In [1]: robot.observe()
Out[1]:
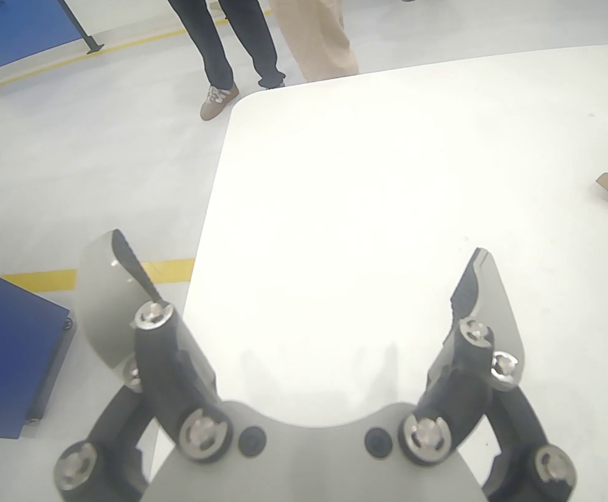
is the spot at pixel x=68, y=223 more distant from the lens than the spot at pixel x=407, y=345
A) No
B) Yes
B)

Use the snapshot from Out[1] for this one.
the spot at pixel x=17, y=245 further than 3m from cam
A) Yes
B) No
B)

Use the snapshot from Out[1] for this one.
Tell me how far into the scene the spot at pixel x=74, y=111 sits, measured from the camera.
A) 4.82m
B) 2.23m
B)

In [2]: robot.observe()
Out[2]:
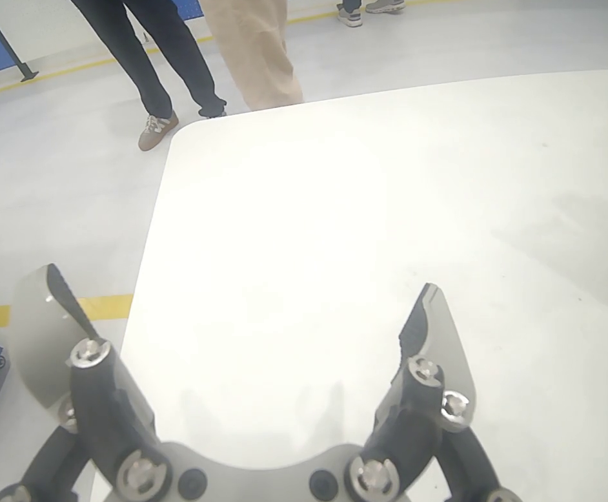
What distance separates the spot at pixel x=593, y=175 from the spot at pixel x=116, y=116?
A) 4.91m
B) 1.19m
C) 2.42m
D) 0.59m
C)

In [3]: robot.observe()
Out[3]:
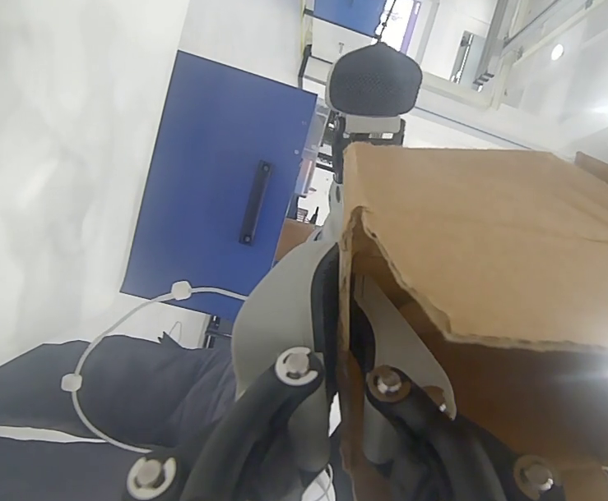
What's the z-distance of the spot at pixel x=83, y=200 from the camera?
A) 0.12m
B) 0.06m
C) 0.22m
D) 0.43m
D)

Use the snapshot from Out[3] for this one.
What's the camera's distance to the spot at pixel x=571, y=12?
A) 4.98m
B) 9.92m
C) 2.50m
A)

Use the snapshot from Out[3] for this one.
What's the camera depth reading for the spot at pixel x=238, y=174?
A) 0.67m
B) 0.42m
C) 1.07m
A)

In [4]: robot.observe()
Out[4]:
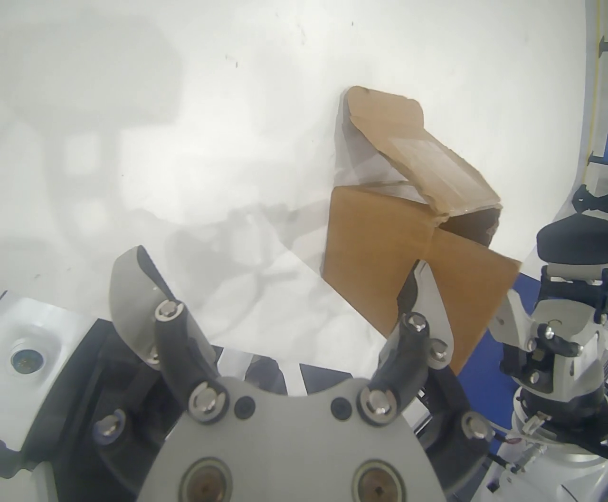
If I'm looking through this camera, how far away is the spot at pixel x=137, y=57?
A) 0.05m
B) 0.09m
B)

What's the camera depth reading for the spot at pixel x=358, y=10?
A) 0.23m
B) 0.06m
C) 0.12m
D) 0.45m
C)

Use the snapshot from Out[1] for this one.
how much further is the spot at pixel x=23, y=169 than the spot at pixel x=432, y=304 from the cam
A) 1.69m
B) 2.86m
A)

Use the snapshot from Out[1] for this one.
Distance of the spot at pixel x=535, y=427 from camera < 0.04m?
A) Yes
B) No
B)

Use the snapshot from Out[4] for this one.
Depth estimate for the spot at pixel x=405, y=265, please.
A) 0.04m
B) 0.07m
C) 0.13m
C)

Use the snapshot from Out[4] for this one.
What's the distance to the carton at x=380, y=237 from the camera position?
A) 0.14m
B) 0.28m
A)

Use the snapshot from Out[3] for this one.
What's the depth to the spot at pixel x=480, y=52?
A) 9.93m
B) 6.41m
B)

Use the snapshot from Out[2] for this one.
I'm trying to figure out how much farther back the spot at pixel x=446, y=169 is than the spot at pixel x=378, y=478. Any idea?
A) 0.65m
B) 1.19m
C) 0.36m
C)

